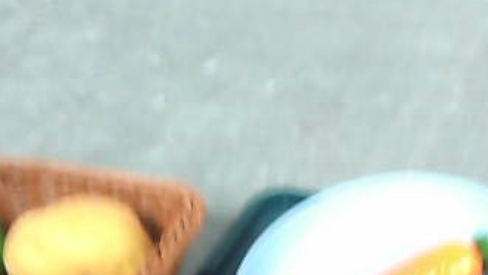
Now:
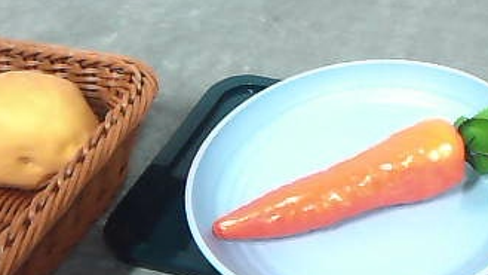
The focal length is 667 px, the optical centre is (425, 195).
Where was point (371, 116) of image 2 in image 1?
[396, 227]
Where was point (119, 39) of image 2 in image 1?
[165, 152]
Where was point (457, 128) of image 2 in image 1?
[476, 244]
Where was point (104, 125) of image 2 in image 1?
[158, 247]
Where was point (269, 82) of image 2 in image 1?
[303, 193]
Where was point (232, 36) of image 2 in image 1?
[267, 148]
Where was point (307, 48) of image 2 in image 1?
[336, 159]
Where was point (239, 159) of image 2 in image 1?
[277, 271]
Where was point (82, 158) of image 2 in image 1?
out of view
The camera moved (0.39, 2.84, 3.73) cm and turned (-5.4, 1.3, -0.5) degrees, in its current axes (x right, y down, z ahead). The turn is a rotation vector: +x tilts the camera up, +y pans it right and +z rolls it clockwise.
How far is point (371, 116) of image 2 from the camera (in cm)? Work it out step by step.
Same point in image 1: (396, 227)
Lens distortion: small
With the camera's turn undone = (396, 227) rotated by (5.4, -1.3, 0.5) degrees = (381, 164)
Parallax in y = 164 - 116 = 48 px
Pixels from centre = 164 - 195 = -31 px
Depth = (focal length × move down - pixels from centre × move ahead) / parallax = (667 × 2.84 - (-31) × 3.73) / 48 = (1894.28 - (-115.63)) / 48 = 2009.91 / 48 = 41.9 cm
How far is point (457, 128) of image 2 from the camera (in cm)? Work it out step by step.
Same point in image 1: (476, 244)
Lens distortion: small
With the camera's turn undone = (476, 244) rotated by (5.4, -1.3, 0.5) degrees = (461, 181)
Parallax in y = 181 - 128 = 53 px
Pixels from centre = 181 - 195 = -14 px
Depth = (focal length × move down - pixels from centre × move ahead) / parallax = (667 × 2.84 - (-14) × 3.73) / 53 = (1894.28 - (-52.22)) / 53 = 1946.5 / 53 = 36.7 cm
